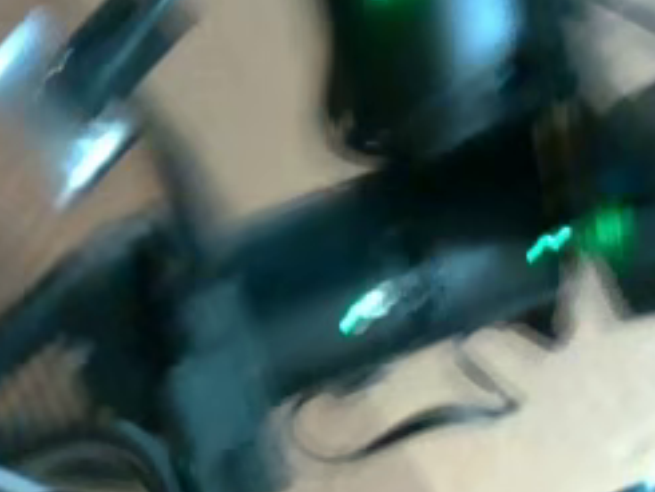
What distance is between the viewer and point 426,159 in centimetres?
25.0

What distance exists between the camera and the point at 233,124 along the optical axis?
0.890m

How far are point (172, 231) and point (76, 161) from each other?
4.1 cm

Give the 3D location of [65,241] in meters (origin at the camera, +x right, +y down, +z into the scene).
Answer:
(-0.184, -0.003, 0.592)

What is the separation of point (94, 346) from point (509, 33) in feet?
0.448

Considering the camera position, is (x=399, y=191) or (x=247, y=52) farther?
(x=247, y=52)

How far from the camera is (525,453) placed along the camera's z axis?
0.944m

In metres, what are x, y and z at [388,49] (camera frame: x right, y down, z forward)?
(0.015, -0.051, 0.238)

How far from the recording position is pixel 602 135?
253mm

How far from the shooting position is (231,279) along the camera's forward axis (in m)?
0.242

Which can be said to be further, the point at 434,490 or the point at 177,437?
the point at 434,490

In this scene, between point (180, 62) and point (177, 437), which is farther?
point (180, 62)

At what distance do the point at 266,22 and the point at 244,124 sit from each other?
0.100m

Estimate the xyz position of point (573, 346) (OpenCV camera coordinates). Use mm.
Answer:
(240, 102, 902)

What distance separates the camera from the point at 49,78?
0.212 meters

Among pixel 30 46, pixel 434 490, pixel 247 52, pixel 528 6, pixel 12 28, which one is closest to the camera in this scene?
pixel 30 46

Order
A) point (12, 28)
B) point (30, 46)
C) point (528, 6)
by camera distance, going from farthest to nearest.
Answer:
point (12, 28) > point (528, 6) > point (30, 46)

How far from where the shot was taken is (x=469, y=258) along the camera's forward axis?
9.96 inches

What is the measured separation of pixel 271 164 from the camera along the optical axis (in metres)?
0.896

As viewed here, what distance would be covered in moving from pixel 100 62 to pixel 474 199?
4.39 inches

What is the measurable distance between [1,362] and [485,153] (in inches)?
5.87

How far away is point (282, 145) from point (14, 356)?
2.217 ft

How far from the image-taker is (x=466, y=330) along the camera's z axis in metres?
0.260
